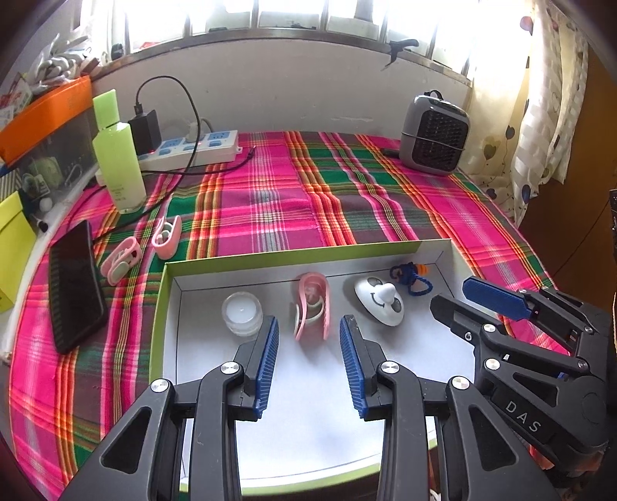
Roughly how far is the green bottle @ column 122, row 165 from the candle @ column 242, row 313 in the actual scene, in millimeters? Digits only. 222
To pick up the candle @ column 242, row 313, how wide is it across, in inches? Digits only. 1.1
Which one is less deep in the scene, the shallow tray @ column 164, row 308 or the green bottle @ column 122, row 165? shallow tray
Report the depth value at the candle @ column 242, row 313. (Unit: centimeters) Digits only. 14.7
